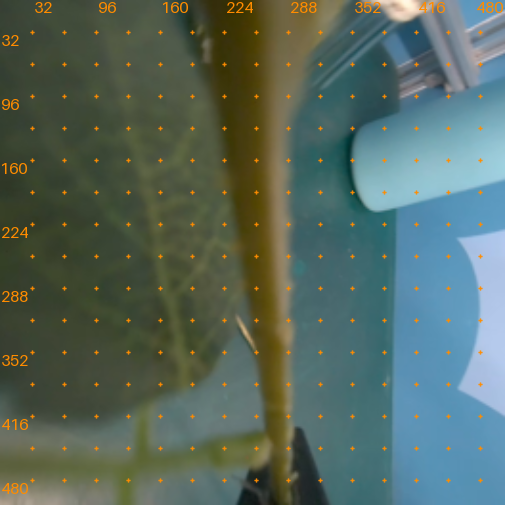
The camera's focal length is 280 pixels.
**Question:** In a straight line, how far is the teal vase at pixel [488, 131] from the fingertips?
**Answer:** 264 mm.

